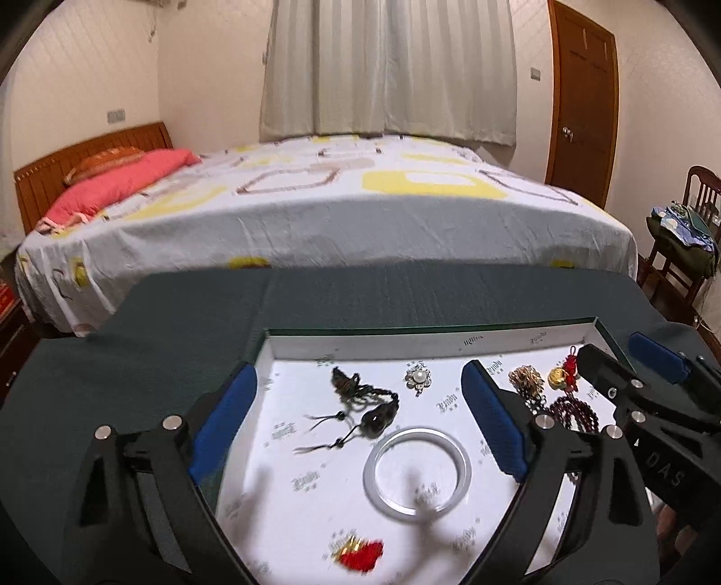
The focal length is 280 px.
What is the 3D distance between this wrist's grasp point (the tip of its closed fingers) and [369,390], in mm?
74

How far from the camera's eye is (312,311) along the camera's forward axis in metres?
0.32

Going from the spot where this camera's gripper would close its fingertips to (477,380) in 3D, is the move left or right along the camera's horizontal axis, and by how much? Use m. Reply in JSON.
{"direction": "right", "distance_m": 0.044}

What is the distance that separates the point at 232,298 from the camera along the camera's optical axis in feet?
1.14

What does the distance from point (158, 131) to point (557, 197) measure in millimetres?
2319

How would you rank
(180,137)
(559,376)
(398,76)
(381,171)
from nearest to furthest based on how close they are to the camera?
(559,376) → (381,171) → (398,76) → (180,137)

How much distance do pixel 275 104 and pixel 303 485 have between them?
1868mm

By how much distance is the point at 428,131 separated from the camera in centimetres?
147.3

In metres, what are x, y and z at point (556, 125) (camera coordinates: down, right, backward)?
(-1.222, 1.452, -1.387)

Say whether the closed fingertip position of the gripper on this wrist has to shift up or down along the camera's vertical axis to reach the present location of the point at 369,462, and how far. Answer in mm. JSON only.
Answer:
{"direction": "down", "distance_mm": 77}

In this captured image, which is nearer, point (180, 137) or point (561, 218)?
point (561, 218)

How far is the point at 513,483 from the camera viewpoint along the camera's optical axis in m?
0.13

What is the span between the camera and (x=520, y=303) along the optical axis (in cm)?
31.7

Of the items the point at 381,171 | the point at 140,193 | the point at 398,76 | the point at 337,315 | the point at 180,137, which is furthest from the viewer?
the point at 180,137

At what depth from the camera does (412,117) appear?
143.5cm

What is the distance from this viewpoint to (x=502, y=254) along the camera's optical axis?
41.5cm

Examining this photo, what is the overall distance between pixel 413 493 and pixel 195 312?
12.69 inches

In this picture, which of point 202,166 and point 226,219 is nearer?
point 226,219

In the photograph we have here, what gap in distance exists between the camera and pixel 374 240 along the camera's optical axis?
16.43 inches

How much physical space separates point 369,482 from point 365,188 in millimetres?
411

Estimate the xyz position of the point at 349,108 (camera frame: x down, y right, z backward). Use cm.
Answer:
(-110.2, -6.3, -141.6)

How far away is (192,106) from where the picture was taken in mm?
1381

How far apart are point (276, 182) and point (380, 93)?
4.222 ft

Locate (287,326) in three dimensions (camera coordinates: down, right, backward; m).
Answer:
(0.039, -0.080, -0.298)

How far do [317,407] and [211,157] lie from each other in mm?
1675

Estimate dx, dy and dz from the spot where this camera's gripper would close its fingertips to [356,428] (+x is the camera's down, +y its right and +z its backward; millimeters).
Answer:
(63, -2, -50)

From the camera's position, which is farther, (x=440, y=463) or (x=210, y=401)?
(x=440, y=463)
